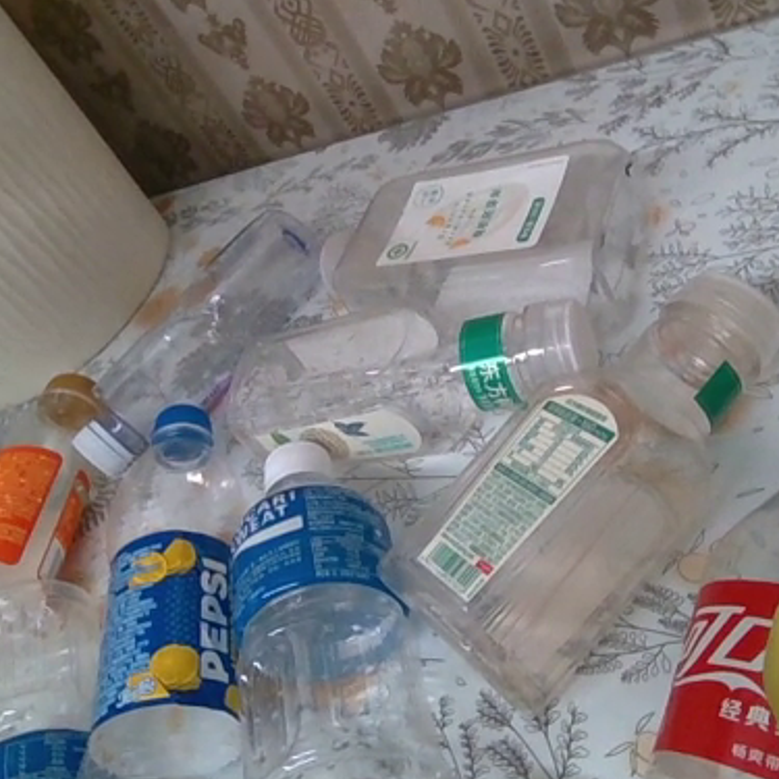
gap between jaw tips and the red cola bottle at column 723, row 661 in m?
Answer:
0.140 metres.
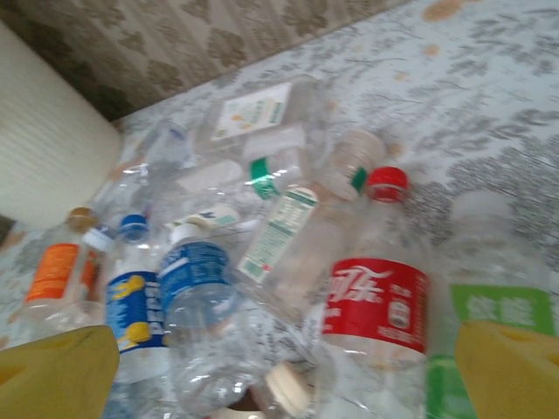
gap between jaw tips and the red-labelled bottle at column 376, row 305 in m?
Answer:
0.105 metres.
